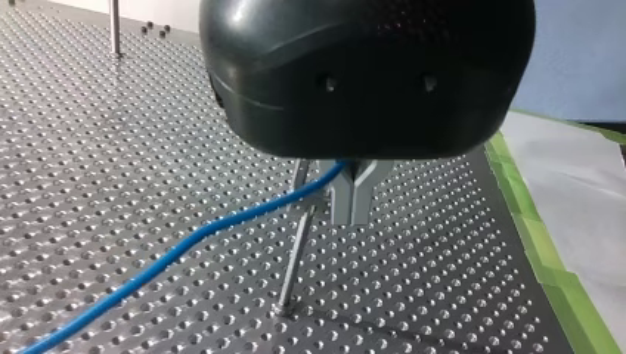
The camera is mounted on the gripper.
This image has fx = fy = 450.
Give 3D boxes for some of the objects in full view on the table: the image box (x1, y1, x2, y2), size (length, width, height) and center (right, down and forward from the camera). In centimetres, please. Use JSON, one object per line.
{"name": "metal rod", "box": [276, 206, 316, 314], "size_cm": [0.9, 0.7, 10.1], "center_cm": [-1.4, 6.7, 32.4]}

